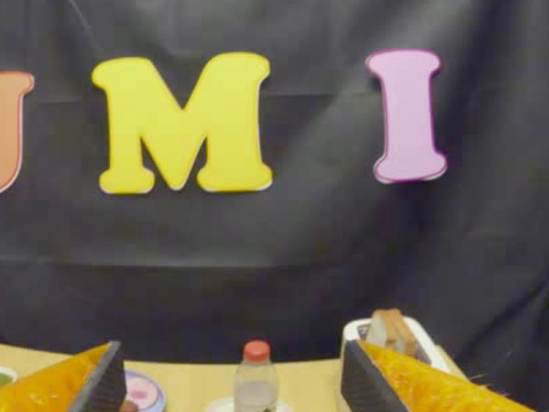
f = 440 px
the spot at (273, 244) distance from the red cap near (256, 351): 40 centimetres
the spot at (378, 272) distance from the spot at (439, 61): 53 centimetres
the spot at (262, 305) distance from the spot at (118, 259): 32 centimetres
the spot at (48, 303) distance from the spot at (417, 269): 82 centimetres
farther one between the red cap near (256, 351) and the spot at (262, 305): The spot at (262, 305)
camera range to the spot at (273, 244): 89 centimetres
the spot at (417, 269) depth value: 93 centimetres
